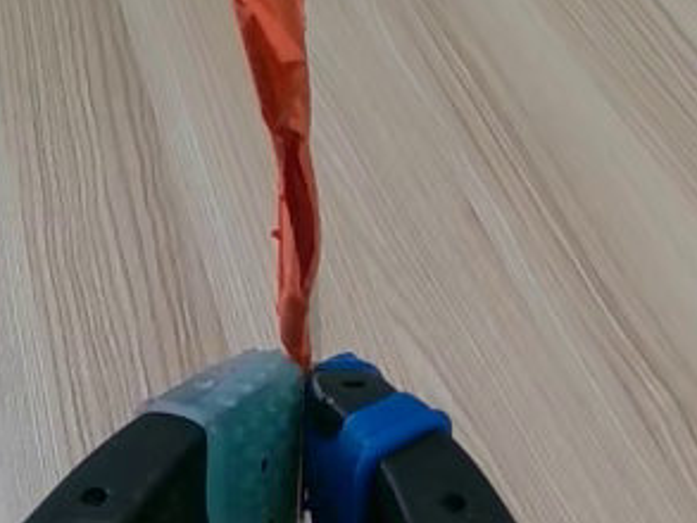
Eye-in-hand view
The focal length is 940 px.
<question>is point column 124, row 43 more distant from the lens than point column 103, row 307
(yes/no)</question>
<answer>yes</answer>
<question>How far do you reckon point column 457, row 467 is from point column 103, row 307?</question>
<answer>approximately 37.8 centimeters</answer>
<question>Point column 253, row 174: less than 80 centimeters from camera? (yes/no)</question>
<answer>yes</answer>
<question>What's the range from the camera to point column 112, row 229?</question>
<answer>approximately 48.6 centimeters</answer>
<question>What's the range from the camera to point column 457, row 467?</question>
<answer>approximately 9.6 centimeters</answer>
